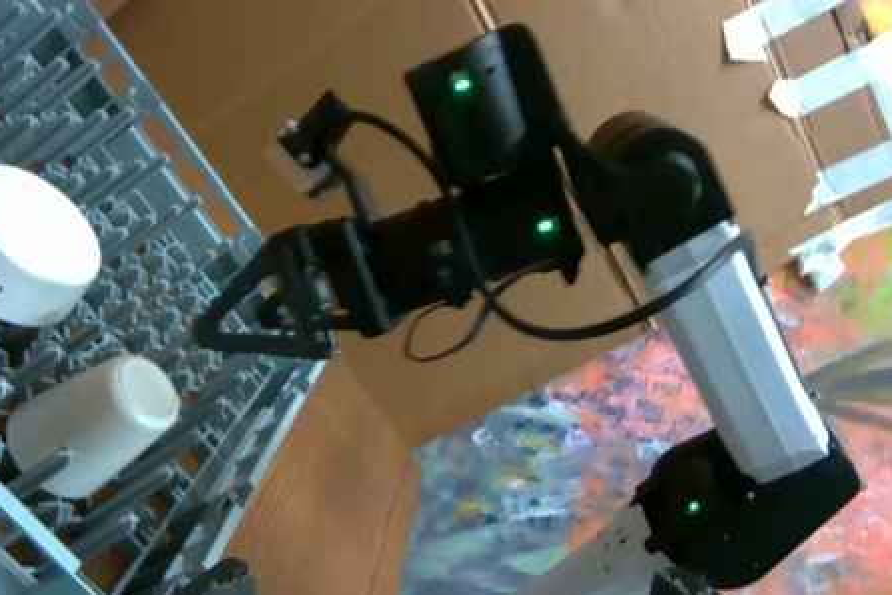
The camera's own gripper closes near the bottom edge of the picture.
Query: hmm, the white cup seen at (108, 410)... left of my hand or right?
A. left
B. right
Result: A
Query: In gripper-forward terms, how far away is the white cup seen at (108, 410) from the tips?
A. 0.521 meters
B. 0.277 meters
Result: B
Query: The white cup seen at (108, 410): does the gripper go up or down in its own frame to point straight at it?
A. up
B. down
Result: B
